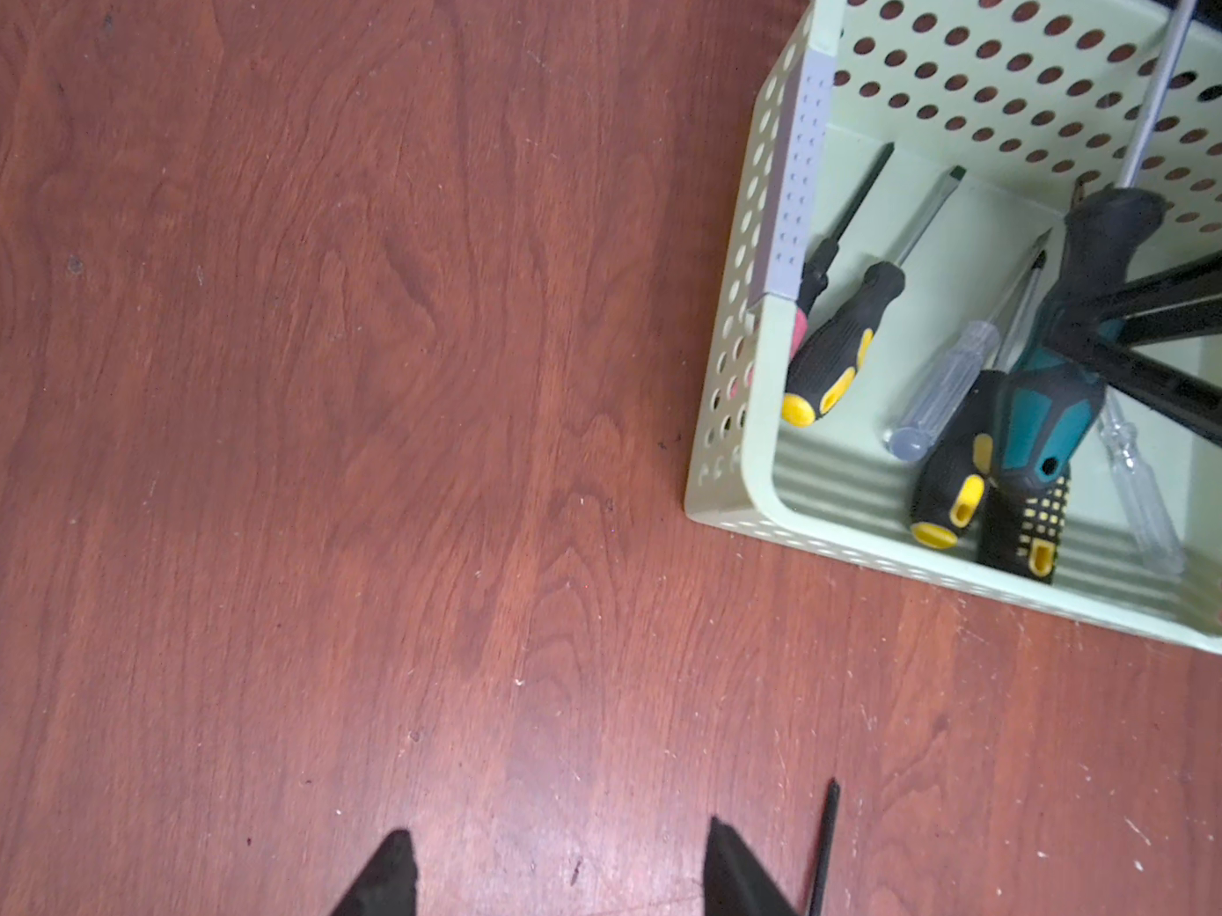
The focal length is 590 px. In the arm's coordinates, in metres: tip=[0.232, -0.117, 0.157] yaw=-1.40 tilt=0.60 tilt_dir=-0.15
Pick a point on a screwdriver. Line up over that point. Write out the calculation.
Screwdriver: pixel (827, 362)
Going straight down, the gripper lands at: (492, 676)
Error right in the image ≈ 0.140 m
Error up in the image ≈ 0.122 m
Image right, in the arm's axes = (cos(yaw), sin(yaw)) = (cos(-1.40), sin(-1.40)) = (0.170, -0.985)
Image up, in the arm's axes = (-sin(yaw), cos(yaw)) = (0.985, 0.170)
Move = error right × image right + error up × image up = 0.140 × (0.170, -0.985) + 0.122 × (0.985, 0.170) = (0.144, -0.117) m
New position = tip + move = (0.232, -0.117) + (0.144, -0.117) = (0.376, -0.234) m
Distance to move = √(0.144² + (-0.117)²) = 0.186 m
Lined up before moving (within 0.02 m)? 0.186 ≥ 0.02, so no
